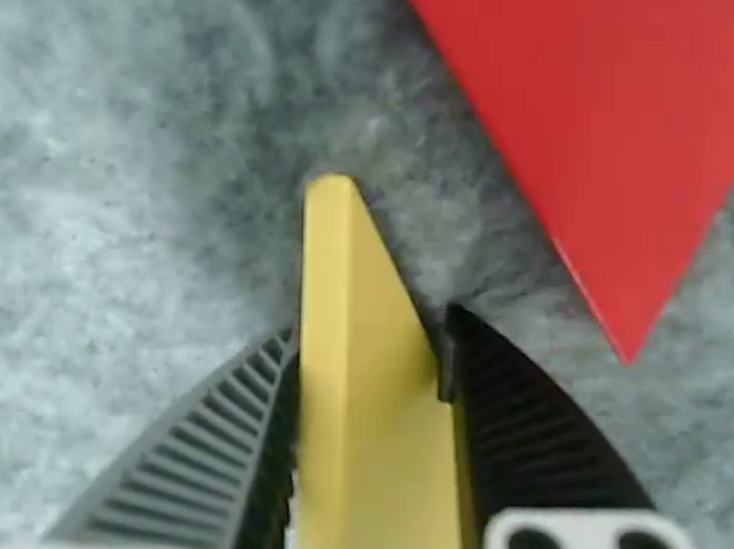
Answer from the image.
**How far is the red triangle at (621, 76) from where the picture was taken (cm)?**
8.9

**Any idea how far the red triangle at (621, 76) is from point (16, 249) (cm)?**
9.6

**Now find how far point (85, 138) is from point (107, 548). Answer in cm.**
5.6

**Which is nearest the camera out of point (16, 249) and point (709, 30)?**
point (709, 30)

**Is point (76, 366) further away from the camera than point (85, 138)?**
Yes.

